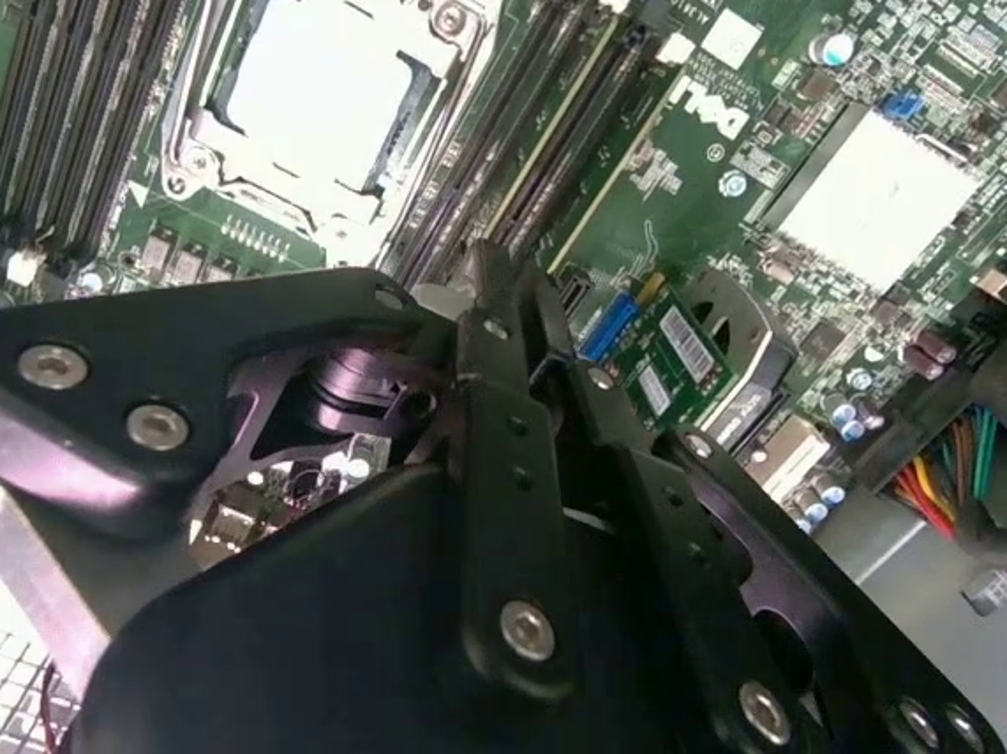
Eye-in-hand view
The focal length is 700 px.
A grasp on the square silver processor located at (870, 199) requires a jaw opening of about 4.5 cm.
